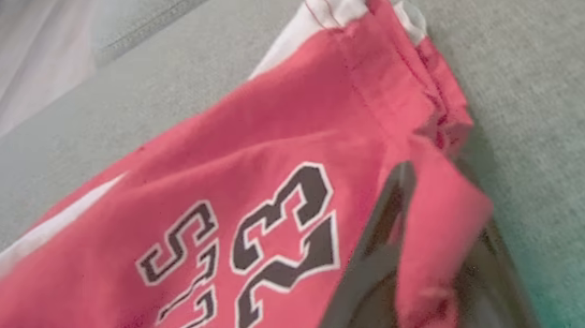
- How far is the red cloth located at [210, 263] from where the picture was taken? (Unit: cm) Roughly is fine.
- Around 14 cm
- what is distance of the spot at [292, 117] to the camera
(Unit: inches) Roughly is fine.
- Around 6 in
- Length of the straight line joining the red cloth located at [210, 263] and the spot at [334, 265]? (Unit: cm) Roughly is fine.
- Around 4 cm
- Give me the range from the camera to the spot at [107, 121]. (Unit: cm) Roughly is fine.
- Around 30 cm
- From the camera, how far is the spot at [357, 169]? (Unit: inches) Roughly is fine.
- Around 5 in
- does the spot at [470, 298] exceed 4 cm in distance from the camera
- Yes
